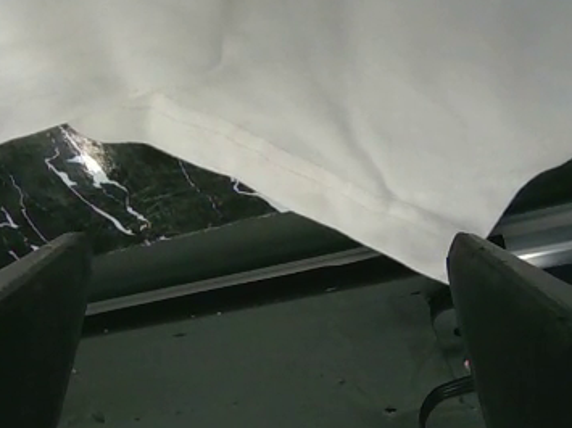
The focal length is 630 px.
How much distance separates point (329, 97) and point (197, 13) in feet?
0.15

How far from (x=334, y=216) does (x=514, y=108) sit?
70 mm

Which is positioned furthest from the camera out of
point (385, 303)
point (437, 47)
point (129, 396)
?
point (129, 396)

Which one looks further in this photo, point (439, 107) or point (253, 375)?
point (253, 375)

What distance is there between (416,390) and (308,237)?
0.10 m

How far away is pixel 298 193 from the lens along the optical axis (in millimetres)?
220

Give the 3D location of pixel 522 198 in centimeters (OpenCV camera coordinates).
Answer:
(8.2, -0.6, 21.9)

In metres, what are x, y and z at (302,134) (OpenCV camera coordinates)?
(0.005, -0.026, 0.204)

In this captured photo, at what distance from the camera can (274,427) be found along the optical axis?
1.038 ft

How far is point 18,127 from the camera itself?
8.43 inches

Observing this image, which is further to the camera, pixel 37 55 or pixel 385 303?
pixel 385 303

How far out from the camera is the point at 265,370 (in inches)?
11.36

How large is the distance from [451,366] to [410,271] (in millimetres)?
51

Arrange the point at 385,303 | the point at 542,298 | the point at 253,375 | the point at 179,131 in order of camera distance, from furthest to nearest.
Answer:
the point at 253,375
the point at 385,303
the point at 179,131
the point at 542,298

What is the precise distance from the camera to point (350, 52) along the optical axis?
0.18m

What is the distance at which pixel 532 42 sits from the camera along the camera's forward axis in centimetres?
17.6

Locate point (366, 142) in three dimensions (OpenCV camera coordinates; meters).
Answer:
(0.026, -0.023, 0.203)

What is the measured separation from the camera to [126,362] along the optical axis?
298 mm

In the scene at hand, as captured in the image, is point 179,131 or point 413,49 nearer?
point 413,49

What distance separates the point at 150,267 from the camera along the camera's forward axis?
0.26m

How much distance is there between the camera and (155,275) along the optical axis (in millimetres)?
258

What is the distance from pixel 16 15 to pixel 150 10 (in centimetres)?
4.3

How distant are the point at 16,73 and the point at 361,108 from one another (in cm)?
11.2
